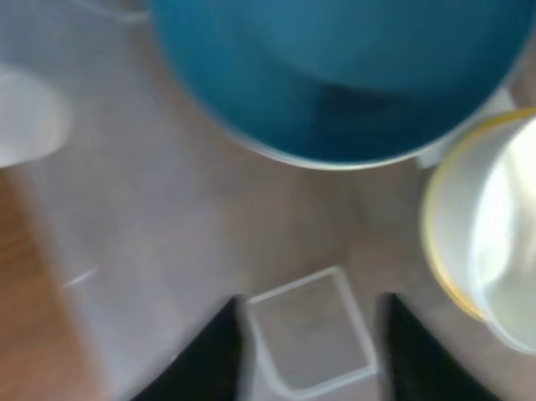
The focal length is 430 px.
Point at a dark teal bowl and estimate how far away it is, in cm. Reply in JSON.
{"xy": [345, 30], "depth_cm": 26.2}
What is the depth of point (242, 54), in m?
0.254
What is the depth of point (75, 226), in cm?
29.6
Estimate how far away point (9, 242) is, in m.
0.298
